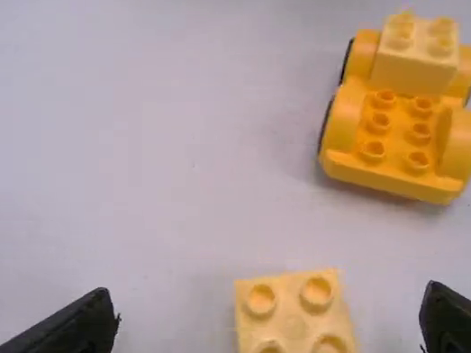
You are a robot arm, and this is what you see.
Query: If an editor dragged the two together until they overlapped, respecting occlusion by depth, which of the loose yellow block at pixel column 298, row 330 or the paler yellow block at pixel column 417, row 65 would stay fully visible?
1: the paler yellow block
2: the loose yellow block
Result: 2
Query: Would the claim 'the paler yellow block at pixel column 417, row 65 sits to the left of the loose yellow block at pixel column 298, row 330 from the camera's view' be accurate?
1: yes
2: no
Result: 2
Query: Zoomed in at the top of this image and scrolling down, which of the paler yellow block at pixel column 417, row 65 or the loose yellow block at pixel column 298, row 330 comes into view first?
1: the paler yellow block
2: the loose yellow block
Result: 1
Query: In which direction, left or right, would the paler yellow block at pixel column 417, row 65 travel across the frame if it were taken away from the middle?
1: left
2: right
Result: 2
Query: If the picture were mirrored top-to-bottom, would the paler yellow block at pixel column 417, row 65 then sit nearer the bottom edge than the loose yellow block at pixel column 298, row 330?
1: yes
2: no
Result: 1
